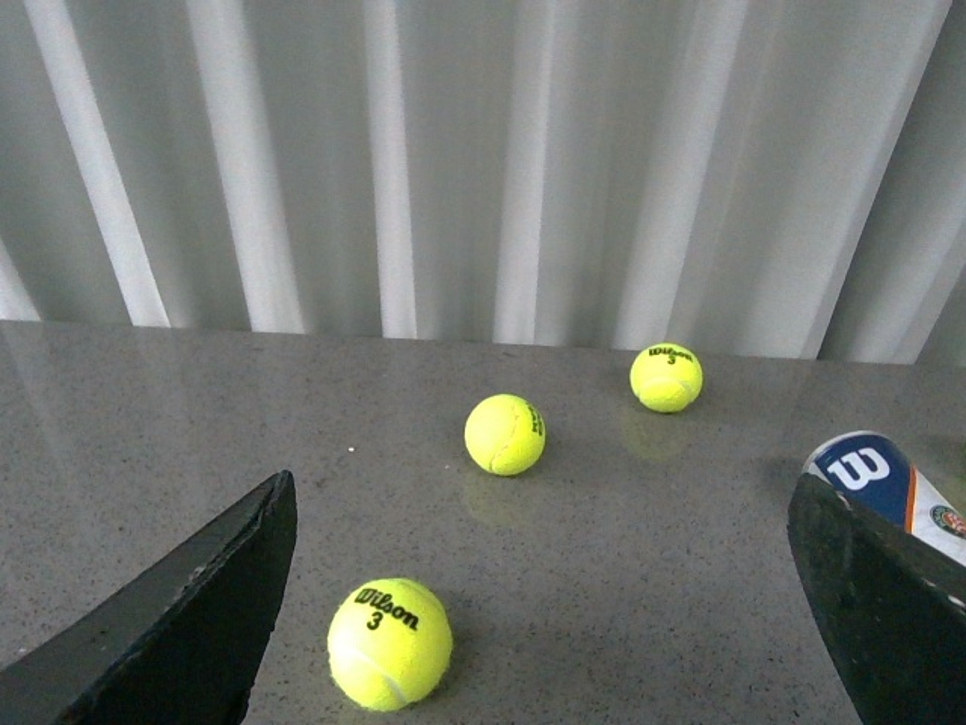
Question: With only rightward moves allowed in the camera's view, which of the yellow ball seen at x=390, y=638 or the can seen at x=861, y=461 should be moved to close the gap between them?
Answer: the yellow ball

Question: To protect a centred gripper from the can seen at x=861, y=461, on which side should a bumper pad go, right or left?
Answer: right

